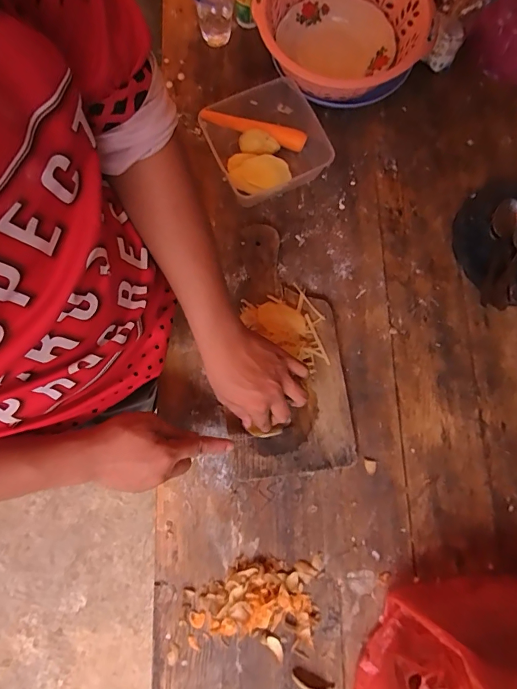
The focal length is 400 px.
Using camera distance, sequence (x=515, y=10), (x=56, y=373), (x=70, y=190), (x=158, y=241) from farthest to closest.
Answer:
(x=515, y=10)
(x=158, y=241)
(x=56, y=373)
(x=70, y=190)

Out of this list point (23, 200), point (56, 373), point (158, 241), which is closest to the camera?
point (23, 200)

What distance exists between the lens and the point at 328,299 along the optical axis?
579 mm

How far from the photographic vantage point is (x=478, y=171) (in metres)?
0.61

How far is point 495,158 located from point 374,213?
0.20m

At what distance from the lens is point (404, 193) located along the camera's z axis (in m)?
0.60

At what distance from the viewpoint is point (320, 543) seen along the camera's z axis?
1.782ft

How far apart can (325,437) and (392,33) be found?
1.956 ft

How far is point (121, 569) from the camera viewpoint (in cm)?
120.9

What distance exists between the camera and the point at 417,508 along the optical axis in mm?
557

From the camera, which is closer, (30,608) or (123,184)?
(123,184)

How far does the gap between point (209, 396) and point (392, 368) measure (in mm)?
256

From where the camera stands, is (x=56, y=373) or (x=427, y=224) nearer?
(x=56, y=373)

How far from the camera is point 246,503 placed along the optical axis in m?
0.54

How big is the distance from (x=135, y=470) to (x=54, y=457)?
84 mm

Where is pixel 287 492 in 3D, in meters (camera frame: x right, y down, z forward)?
(0.036, 0.191, 0.549)

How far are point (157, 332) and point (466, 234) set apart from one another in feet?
1.50

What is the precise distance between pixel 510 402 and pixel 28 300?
1.973ft

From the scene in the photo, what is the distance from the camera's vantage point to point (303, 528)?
54.4cm

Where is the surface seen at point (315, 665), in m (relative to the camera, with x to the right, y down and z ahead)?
(0.066, 0.384, 0.524)

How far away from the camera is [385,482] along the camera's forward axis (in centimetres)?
55.9

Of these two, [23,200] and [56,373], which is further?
[56,373]

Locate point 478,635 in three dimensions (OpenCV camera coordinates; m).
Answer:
(0.232, 0.307, 0.474)
